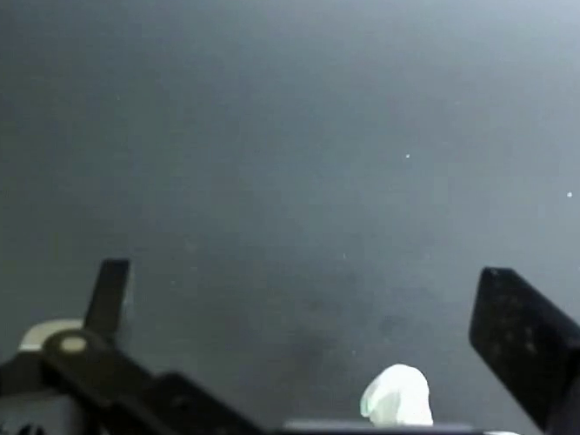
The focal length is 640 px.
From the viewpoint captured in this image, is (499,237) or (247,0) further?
(499,237)

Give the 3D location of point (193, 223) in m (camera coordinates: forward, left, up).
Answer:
(0.545, 0.083, -0.005)

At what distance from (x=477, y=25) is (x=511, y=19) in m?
0.023

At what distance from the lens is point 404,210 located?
533 mm

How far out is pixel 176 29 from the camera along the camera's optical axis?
19.89 inches

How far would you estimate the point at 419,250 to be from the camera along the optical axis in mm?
541

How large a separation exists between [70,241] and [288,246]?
0.195m

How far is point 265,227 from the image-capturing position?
0.543 meters

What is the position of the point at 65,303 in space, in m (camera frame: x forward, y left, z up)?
(0.570, 0.208, -0.080)

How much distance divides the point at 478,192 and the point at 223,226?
204 mm

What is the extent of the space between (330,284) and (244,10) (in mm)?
236

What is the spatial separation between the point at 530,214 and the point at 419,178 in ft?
0.284

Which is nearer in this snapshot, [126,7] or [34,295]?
[126,7]

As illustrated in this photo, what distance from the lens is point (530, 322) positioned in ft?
0.477

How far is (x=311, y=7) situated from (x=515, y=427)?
1.271ft

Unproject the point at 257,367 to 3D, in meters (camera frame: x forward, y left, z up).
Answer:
(0.576, 0.030, -0.135)

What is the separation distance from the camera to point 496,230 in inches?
21.00

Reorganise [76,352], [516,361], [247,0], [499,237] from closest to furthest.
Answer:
[76,352] → [516,361] → [247,0] → [499,237]

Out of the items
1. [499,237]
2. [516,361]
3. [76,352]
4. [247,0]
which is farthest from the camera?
[499,237]

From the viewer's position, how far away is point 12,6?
50.5 centimetres

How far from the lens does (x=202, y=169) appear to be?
53.3cm

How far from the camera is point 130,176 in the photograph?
53.7 cm
